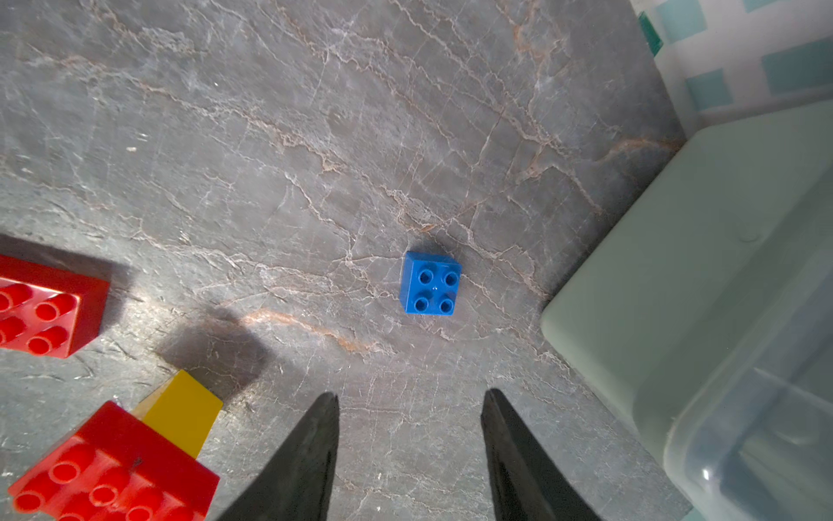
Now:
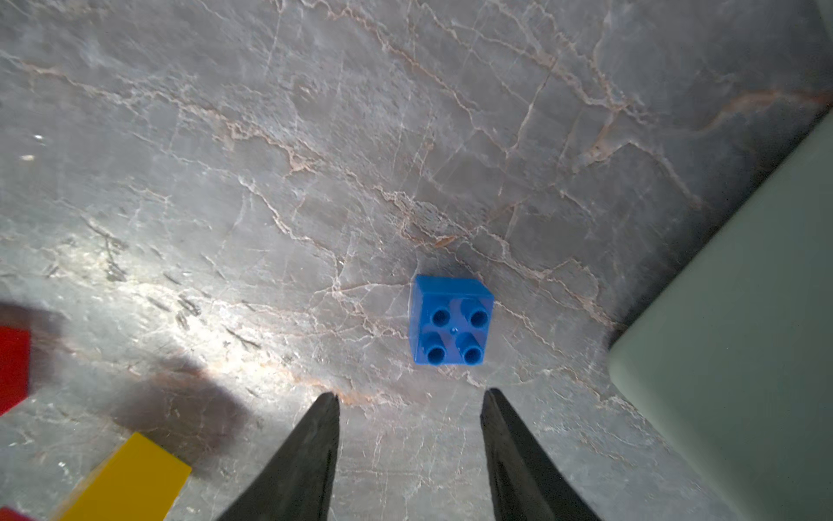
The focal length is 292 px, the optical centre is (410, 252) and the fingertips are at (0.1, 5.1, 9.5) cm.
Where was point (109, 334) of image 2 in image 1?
[172, 287]
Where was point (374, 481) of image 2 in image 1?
[367, 417]
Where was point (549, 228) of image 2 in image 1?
[500, 222]
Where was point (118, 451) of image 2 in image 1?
[166, 387]
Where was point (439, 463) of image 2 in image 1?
[417, 402]
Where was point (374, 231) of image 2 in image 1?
[378, 217]
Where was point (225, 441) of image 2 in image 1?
[252, 380]
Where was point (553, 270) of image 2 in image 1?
[503, 253]
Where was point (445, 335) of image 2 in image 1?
[427, 291]
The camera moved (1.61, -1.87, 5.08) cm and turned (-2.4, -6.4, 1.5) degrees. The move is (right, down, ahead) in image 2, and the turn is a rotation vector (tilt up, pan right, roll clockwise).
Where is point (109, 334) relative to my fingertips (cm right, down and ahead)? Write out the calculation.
In image 1: (172, 287)
Lens distortion: small
Without the rotation = (172, 287) rotated by (2.4, 6.4, -1.5) degrees = (224, 278)
Shift in x = 224 - 109 = 115 px
Pixels from centre = 224 - 410 = -186 px
Depth = (focal length * move right - pixels from centre * move ahead) / shift = (292 * 1.61 - (-186) * 5.08) / 115 = (470.12 - (-944.88)) / 115 = 1415 / 115 = 12.3 cm
Right of the camera ≈ -12.7 cm
Down from the camera ≈ 3.3 cm
Offset = (right, down, depth) - fingertips = (-12.7, 3.3, 12.3) - (0.1, 5.1, 9.5) = (-12.8, -1.8, 2.8) cm
Would closing now pinch that exact spot? no
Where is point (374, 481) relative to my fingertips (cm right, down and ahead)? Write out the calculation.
In image 1: (367, 417)
Lens distortion: small
Without the rotation = (367, 417) rotated by (2.4, 6.4, -1.5) degrees = (405, 400)
Shift in y = 400 - 481 = -81 px
Pixels from centre = 400 - 252 = 148 px
Depth = (focal length * move down - pixels from centre * move ahead) / shift = (292 * (-1.87) - 148 * 5.08) / (-81) = (-546.04 - 751.84) / (-81) = -1297.88 / (-81) = 16.0 cm
Right of the camera ≈ -2.0 cm
Down from the camera ≈ 11.7 cm
Offset = (right, down, depth) - fingertips = (-2.0, 11.7, 16.0) - (0.1, 5.1, 9.5) = (-2.1, 6.6, 6.5) cm
Would closing now pinch that exact spot? no
